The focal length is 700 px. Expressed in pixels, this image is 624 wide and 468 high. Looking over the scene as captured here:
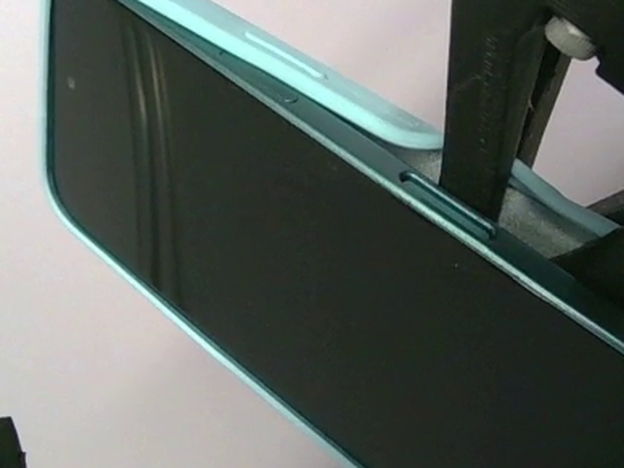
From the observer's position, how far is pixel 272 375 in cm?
14.7

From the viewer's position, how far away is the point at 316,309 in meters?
0.13

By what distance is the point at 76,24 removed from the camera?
0.14 m

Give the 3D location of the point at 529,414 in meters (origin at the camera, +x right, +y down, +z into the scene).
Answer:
(0.034, 0.028, 0.109)

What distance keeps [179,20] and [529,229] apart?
2.81 inches

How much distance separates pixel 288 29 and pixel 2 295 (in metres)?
0.24

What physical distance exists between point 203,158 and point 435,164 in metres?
0.05

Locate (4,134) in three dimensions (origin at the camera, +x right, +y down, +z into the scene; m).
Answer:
(-0.177, -0.058, 0.402)

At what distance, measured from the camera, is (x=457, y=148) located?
0.10 m

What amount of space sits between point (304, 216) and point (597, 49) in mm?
58

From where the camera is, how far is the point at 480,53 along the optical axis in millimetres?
86

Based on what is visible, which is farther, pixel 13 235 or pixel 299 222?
pixel 13 235

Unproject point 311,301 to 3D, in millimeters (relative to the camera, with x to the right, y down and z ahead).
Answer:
(0, 12, 129)

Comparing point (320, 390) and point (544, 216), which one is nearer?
point (544, 216)

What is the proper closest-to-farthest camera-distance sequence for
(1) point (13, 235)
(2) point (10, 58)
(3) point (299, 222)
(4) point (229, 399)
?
(3) point (299, 222) → (2) point (10, 58) → (1) point (13, 235) → (4) point (229, 399)

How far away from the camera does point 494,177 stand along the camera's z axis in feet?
0.33

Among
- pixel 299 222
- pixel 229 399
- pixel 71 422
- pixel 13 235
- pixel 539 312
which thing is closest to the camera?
pixel 539 312

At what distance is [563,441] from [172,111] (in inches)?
3.51

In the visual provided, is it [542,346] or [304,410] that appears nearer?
[542,346]

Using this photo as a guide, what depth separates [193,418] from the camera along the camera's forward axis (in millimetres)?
492

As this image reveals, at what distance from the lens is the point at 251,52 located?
0.12 metres

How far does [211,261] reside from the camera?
0.14m
